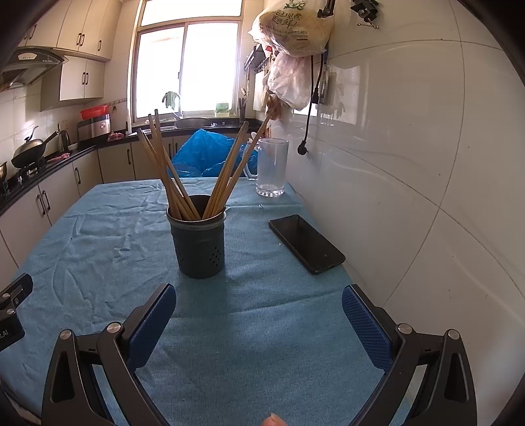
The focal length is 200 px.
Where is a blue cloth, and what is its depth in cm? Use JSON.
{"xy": [256, 339], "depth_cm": 21.1}
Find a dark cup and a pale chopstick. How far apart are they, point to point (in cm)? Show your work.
Dark cup: pixel (199, 240), depth ≈ 24.8 cm
Pale chopstick: pixel (245, 159), depth ≈ 25.1 cm
Difference in the image plane ≈ 12.0 cm
Depth difference = 25.1 - 24.8 = 0.3 cm
Total distance = √(difference in the image plane² + depth difference²) = √(12.0² + 0.3²) = 12.0 cm
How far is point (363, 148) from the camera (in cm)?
41.2
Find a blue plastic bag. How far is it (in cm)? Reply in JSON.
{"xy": [201, 157], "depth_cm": 83.7}
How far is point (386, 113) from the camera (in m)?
0.307
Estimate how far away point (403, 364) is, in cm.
4.4
